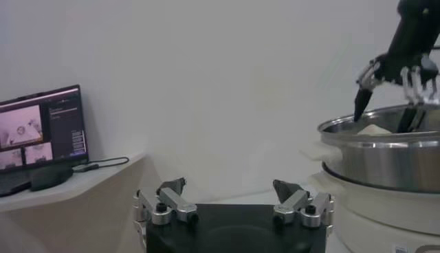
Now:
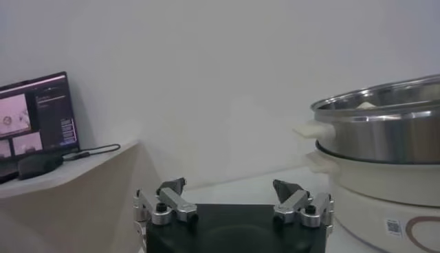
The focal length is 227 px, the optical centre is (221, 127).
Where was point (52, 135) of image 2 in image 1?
[63, 146]
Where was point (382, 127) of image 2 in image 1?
[389, 154]
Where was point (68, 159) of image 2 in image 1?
[78, 170]
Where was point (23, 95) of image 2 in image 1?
[37, 106]
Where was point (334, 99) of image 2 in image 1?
[341, 120]
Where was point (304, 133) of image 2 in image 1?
[311, 155]
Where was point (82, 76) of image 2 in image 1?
[94, 89]
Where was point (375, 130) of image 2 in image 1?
[382, 156]
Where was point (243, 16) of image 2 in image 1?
[252, 36]
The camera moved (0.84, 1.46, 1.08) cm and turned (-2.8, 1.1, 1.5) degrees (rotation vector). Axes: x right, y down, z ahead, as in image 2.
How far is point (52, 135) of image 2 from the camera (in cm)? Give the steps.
In image 1: (63, 146)
Lens distortion: small
Corrected for the turn = (63, 146) rotated by (2.8, -1.1, -1.5) degrees = (57, 139)
Disparity in x = 57 − 52 = 5 px, too small to triangulate
Depth by eye ≈ 71.3 cm
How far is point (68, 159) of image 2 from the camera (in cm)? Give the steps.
In image 1: (78, 170)
Lens distortion: small
Corrected for the turn = (78, 170) rotated by (2.8, -1.1, -1.5) degrees = (74, 163)
Disparity in x = 74 − 68 = 6 px, too small to triangulate
Depth by eye ≈ 56.6 cm
